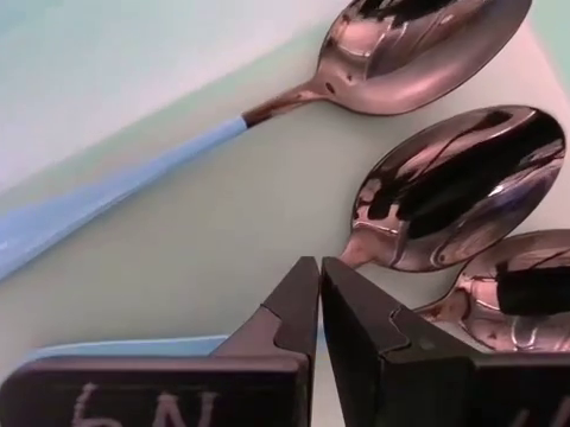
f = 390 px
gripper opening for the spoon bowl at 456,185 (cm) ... 4.1
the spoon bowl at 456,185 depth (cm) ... 11.3
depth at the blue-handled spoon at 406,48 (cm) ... 11.4
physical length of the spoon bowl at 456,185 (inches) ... 2.8
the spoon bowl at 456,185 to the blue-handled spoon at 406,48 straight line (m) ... 0.043
